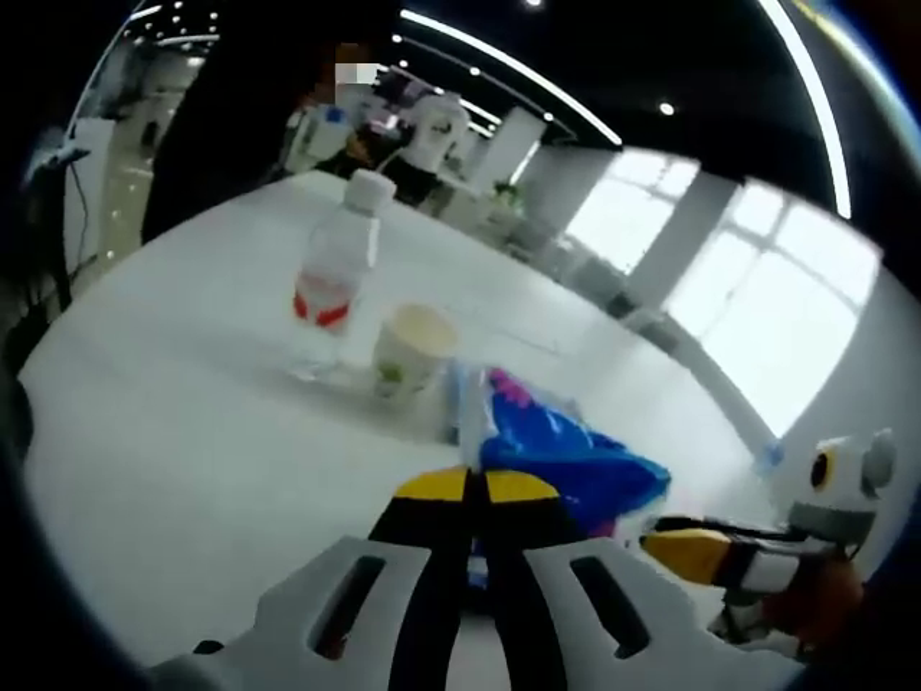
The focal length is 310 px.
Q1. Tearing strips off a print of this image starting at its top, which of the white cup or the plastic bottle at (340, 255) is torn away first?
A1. The plastic bottle.

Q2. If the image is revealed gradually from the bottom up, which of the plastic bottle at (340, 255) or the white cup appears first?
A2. The white cup.

